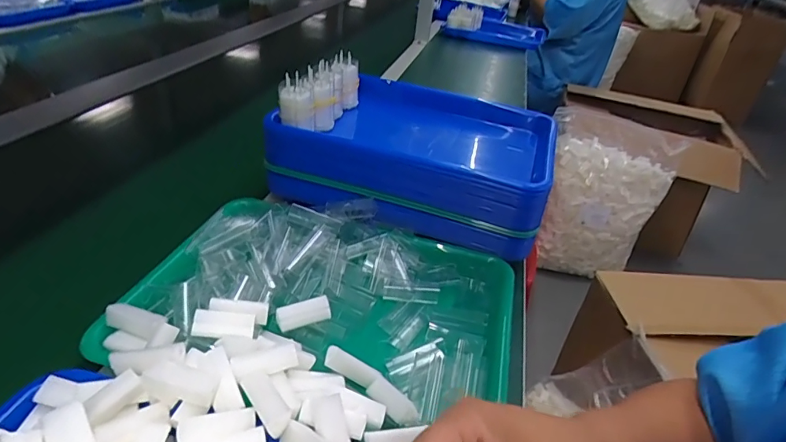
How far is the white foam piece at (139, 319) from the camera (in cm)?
37.6
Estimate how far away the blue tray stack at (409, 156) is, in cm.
60.2
